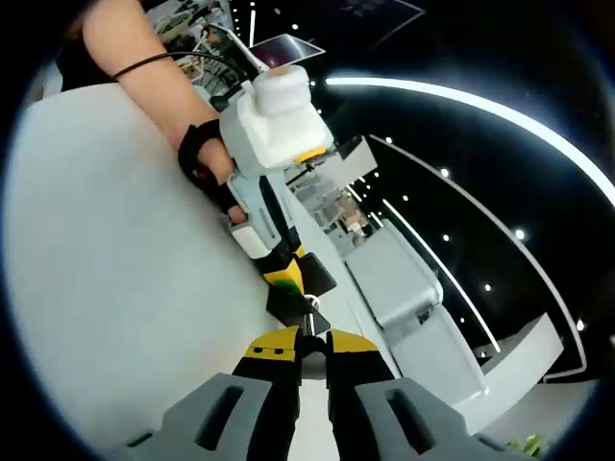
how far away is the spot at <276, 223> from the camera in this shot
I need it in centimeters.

The camera is 18.7 centimeters from the spot at <276, 223>.

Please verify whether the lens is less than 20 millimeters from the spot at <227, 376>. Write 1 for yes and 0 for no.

0

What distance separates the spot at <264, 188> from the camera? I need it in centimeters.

I'd estimate 17.4 centimeters.

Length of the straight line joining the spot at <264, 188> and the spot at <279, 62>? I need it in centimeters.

I'd say 69.6 centimeters.

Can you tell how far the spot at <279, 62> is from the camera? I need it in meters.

That's 0.545 meters.

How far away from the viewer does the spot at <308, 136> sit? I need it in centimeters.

Roughly 12.6 centimeters.

